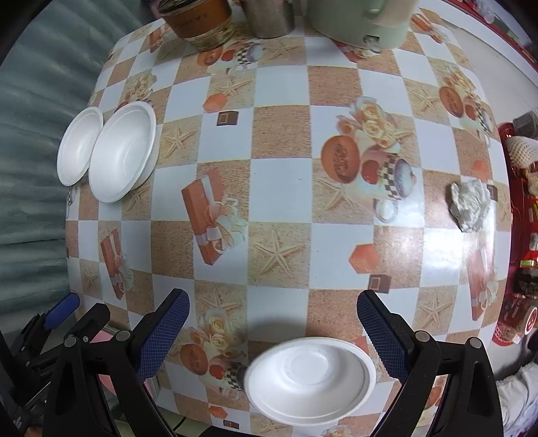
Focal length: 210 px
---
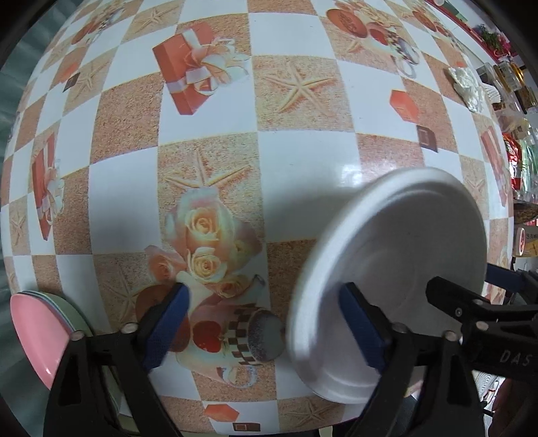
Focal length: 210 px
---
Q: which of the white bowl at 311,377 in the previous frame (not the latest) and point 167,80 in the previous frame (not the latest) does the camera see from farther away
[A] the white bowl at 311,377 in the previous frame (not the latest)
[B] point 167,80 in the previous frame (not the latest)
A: B
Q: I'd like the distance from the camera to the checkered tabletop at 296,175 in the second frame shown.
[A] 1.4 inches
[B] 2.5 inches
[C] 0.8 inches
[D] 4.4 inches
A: D
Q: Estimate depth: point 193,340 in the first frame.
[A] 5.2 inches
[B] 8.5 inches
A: B
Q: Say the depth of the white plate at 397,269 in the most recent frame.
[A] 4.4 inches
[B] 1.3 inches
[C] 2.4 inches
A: A
